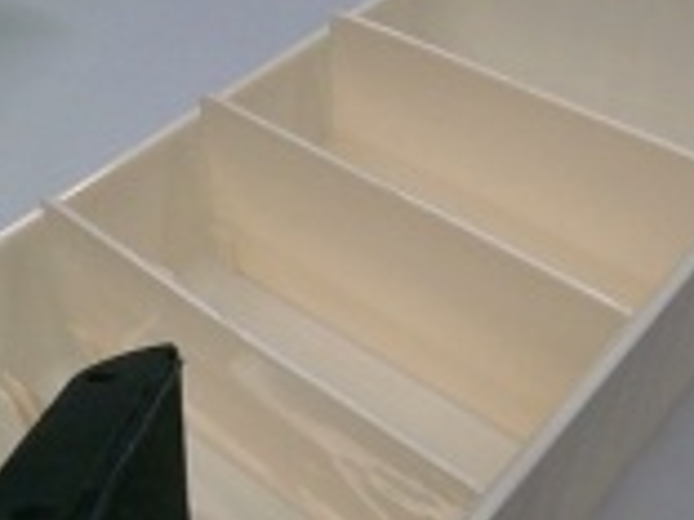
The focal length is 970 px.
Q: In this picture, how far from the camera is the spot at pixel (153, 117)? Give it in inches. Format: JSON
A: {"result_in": 13.7}
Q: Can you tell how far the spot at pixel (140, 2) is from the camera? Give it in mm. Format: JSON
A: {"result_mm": 407}
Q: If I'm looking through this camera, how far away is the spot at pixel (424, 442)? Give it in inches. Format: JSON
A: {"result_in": 9.4}
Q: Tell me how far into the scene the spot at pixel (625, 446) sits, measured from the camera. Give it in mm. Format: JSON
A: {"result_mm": 206}
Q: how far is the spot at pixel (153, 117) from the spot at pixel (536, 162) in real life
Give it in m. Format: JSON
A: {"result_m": 0.151}
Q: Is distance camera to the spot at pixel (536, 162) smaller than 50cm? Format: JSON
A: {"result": true}
